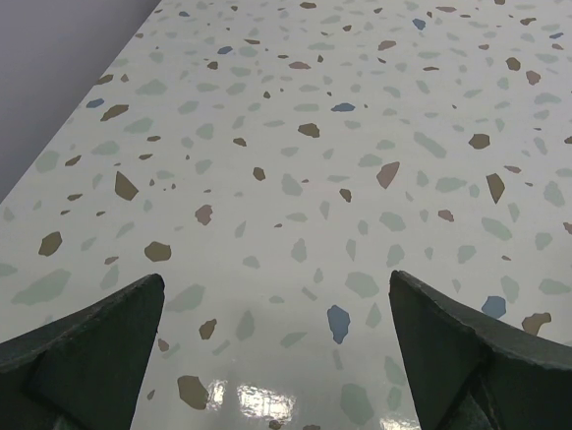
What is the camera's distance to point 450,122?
0.984 ft

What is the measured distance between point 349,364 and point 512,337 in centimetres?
12.9

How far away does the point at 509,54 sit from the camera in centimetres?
34.7

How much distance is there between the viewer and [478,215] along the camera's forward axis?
0.810 ft

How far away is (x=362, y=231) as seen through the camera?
0.246m

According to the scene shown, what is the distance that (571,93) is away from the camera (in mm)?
309

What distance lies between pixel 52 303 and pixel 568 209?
333mm

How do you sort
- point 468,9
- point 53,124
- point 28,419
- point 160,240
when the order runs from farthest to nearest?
1. point 468,9
2. point 53,124
3. point 160,240
4. point 28,419

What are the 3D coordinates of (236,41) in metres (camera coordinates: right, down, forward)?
(-0.050, -0.176, 0.390)

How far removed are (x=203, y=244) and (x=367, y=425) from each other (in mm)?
141

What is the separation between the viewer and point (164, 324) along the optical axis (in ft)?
0.723

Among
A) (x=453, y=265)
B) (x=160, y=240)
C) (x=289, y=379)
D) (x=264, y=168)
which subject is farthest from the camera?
(x=264, y=168)

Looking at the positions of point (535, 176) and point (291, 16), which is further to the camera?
point (291, 16)

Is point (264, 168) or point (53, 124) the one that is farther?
point (53, 124)

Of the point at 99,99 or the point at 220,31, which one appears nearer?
the point at 99,99

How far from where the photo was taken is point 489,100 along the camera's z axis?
31.2 cm

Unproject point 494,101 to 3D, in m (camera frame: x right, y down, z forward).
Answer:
(0.173, -0.094, 0.310)

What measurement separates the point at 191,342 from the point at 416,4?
0.408 metres

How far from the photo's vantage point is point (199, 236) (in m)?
0.254

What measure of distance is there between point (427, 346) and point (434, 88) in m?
0.277

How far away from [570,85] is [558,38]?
7.3 centimetres

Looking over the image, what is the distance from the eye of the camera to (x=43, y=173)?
0.982 ft

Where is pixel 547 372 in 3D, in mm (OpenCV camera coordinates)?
(41, 24, 57)
